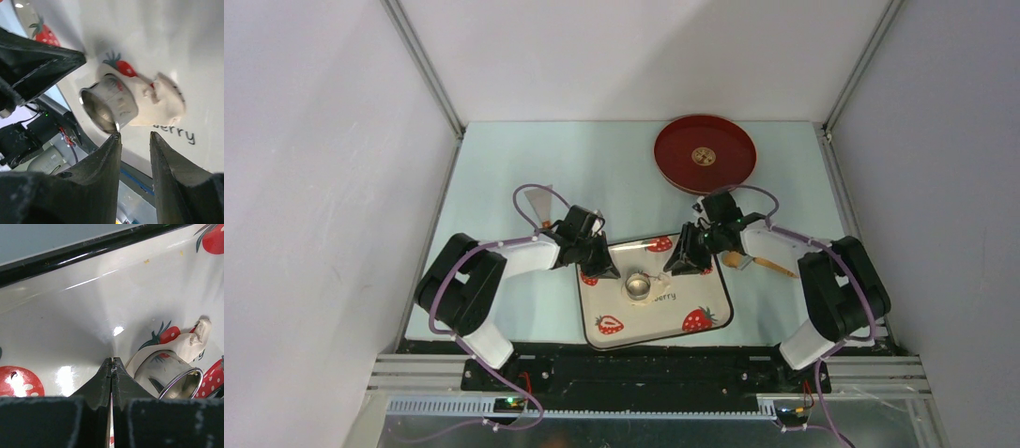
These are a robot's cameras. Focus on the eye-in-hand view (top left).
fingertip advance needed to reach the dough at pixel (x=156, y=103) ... 4.3 centimeters
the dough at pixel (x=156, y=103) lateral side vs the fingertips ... right
